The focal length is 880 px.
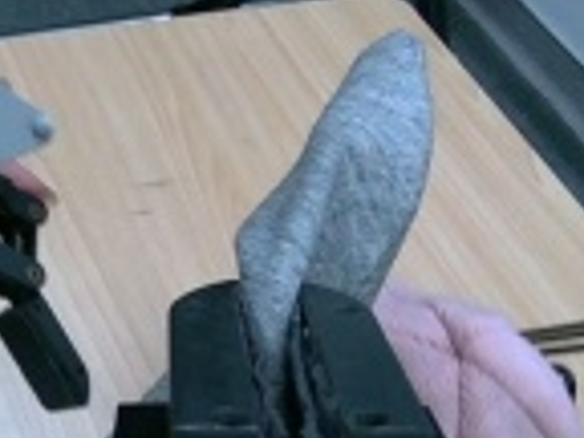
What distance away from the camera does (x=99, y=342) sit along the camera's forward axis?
0.455 metres

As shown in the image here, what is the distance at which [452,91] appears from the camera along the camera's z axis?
0.686 m

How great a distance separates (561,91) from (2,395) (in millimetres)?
1517

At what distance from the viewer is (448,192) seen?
60.9cm

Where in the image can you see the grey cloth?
(346,196)

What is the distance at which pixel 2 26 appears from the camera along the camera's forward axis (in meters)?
1.454

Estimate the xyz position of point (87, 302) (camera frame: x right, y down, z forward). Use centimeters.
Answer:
(-11.2, 4.5, 47.0)

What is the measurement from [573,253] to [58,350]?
410 mm

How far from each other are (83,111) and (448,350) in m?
0.366

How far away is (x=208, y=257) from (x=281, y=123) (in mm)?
135

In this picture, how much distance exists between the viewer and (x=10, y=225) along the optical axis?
0.927 feet

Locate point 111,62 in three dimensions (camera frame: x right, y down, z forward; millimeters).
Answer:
(-124, -106, 603)

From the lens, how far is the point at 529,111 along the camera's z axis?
174.4 cm

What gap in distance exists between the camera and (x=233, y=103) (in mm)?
609

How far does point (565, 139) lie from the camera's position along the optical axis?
170.9cm
